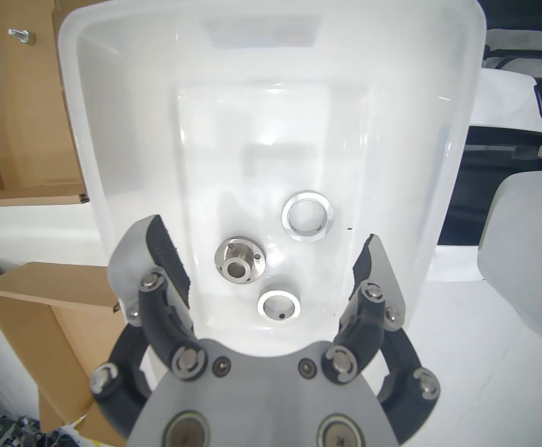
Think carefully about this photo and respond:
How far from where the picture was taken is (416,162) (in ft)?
0.587

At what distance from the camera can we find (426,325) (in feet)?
2.952

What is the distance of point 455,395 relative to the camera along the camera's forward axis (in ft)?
3.463

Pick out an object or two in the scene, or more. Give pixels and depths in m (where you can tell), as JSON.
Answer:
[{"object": "clear plastic tray", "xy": [126, 126]}, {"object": "small bolt", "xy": [21, 37]}, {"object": "small ring", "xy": [278, 304]}, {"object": "large ring", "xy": [308, 215]}, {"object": "flanged hub", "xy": [240, 264], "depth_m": 0.205}]

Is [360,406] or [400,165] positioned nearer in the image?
[360,406]

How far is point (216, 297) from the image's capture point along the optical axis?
249 mm

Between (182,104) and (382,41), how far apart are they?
17.8 cm

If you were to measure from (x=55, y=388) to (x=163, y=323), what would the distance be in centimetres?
46.0

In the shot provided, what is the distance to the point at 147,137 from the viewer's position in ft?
0.644

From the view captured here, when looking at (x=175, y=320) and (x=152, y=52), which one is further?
(x=152, y=52)

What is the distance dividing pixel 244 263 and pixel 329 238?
0.091m

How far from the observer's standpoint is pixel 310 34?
15.6 cm

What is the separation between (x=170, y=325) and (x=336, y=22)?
0.233 metres

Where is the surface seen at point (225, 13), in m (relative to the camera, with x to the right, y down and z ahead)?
(-0.032, -0.177, 0.157)

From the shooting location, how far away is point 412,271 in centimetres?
21.4

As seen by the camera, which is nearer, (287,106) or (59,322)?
(287,106)

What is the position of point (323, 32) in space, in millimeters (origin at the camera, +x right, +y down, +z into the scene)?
(49, -157, 154)

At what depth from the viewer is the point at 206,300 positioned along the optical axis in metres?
0.252
